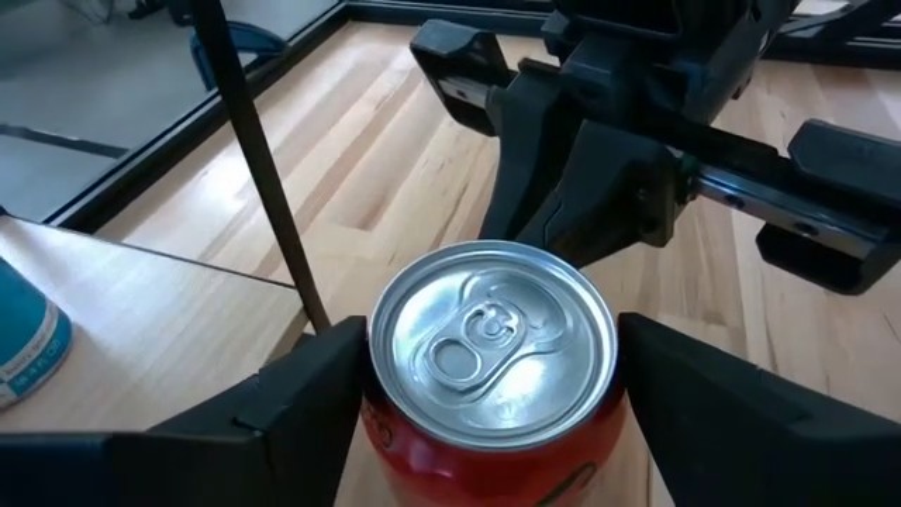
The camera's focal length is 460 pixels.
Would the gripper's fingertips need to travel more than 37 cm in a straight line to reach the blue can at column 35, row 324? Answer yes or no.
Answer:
No
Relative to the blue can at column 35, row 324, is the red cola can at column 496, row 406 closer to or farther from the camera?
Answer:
closer
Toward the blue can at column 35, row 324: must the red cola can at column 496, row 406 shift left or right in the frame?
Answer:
left
